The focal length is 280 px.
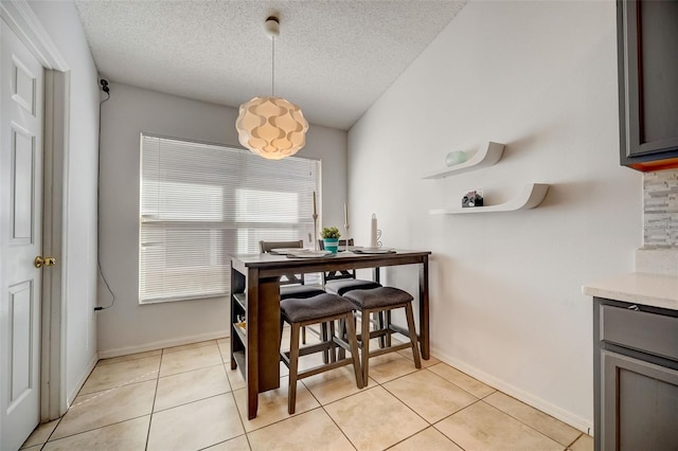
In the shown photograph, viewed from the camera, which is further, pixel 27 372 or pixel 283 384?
pixel 283 384

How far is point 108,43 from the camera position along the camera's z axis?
2211mm

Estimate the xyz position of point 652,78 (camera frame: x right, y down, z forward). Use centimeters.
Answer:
(122, -57, 110)

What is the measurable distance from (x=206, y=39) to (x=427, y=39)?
6.11 ft

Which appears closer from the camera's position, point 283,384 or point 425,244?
point 283,384

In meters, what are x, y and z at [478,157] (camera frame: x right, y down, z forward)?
(0.96, -0.47, 1.95)

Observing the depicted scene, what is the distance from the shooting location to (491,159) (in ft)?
6.36

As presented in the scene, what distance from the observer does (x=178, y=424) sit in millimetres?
1654

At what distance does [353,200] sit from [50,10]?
297 centimetres

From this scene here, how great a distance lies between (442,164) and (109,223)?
3.01m

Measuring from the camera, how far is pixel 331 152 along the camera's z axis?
12.5ft

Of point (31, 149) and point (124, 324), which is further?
point (124, 324)

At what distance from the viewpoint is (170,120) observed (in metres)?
2.83

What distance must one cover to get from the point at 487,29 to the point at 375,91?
1.29 metres

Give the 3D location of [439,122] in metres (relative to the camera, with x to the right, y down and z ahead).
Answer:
(0.88, -0.90, 2.47)

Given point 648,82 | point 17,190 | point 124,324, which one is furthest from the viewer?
point 124,324

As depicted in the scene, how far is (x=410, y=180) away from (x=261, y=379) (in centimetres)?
211

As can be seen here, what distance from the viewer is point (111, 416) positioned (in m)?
1.72

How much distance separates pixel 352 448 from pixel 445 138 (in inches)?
89.8

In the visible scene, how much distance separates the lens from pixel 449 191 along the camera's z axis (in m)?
2.36

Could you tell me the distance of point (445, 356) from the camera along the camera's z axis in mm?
2395

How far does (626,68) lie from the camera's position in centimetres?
114

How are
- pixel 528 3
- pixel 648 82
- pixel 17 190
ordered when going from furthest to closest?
pixel 528 3, pixel 17 190, pixel 648 82
